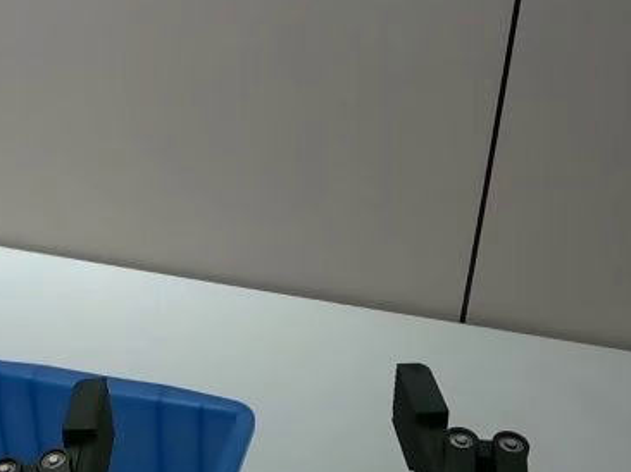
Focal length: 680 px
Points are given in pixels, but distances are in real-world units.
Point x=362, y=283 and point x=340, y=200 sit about 7.8 cm from each other.
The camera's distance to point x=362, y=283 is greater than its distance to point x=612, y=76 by 10.6 cm.
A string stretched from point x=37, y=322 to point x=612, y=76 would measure 46.9 cm.
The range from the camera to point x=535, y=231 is 55.0 cm.
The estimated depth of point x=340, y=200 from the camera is 57.2 cm.
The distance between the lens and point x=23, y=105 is 58.7 cm.
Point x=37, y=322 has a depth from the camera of 53.2 cm.
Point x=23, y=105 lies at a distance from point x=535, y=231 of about 45.0 cm.
